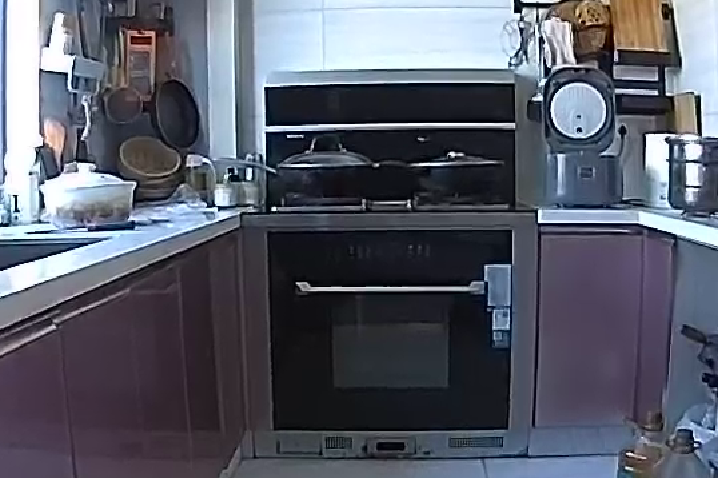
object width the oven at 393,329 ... 0.87 m
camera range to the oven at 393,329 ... 2.53 m
